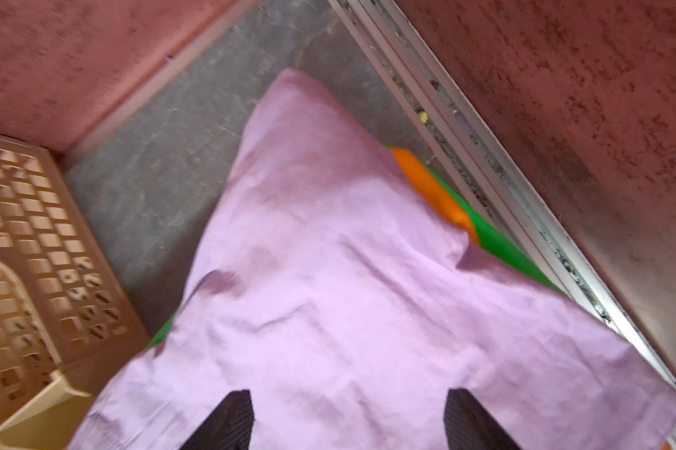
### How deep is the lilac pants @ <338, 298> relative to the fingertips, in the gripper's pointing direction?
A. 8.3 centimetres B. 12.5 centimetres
A.

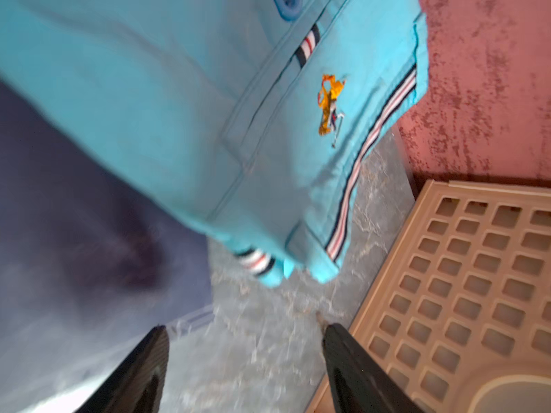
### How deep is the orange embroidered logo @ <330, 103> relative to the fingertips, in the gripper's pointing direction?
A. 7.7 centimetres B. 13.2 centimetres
A.

